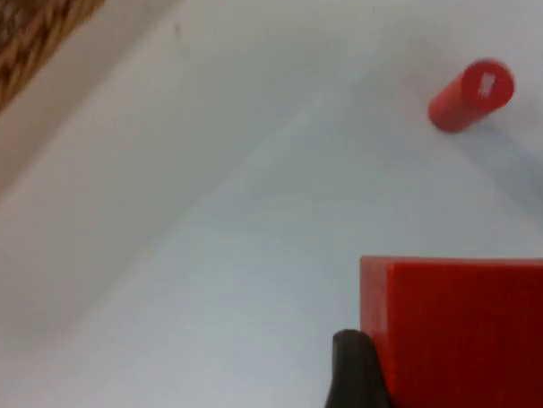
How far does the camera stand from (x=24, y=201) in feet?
1.136

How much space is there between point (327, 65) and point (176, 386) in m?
0.223

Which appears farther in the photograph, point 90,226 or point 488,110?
point 90,226

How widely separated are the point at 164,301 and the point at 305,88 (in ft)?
0.534

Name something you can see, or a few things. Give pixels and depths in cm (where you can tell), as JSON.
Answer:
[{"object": "cube", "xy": [473, 342]}, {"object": "basket", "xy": [29, 31], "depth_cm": 32.4}, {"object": "cylinder", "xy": [471, 95], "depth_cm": 29.3}]

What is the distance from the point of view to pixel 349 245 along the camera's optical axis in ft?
1.124

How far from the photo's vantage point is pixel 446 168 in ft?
1.144

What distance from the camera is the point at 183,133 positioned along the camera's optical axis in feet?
1.154

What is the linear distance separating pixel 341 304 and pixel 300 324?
28 millimetres

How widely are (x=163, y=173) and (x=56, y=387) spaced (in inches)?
5.76

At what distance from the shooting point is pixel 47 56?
1.122ft

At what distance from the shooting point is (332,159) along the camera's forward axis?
1.146 ft

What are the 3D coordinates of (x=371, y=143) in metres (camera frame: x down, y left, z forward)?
(-0.038, -0.064, 0.351)

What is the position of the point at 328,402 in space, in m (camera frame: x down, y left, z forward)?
(0.031, -0.009, 0.085)

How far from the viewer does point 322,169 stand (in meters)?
0.349

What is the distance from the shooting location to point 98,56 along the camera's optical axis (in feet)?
1.154
